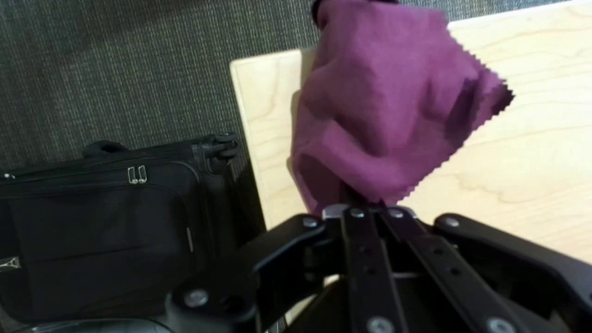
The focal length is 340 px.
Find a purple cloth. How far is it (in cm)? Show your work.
Position in the image: (399, 95)
Edges: (299, 100), (479, 126)
Size in pixels = sqrt((479 - 299)^2 + (126 - 100)^2) = 182 px
True size ≈ 8.2 cm
Depth = focal length * true size / size in pixels = 340 * 8.2 / 182 = 15.3 cm
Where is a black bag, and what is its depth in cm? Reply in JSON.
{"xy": [118, 218], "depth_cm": 66.9}
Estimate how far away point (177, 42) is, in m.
0.851
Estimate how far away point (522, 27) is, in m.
0.182
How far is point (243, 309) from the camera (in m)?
0.087
